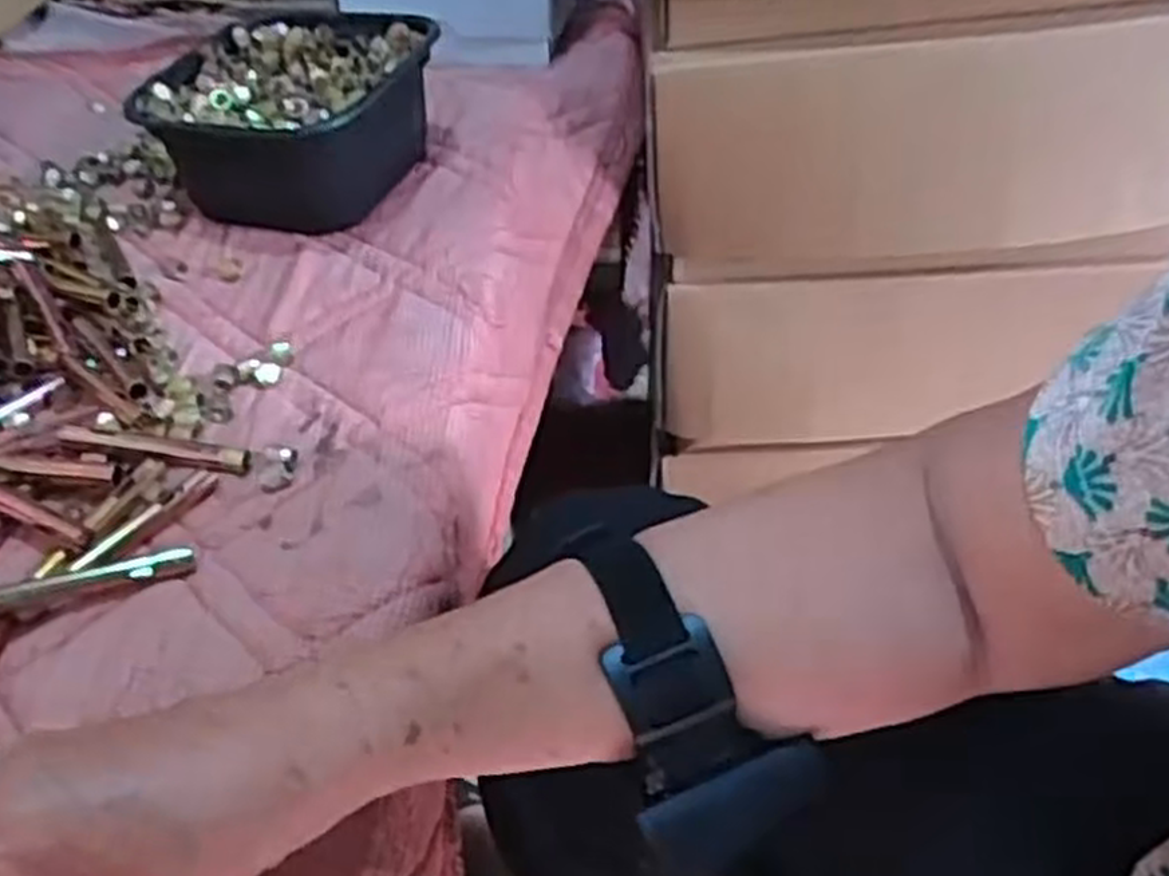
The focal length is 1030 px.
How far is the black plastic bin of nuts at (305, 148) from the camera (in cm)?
68.4
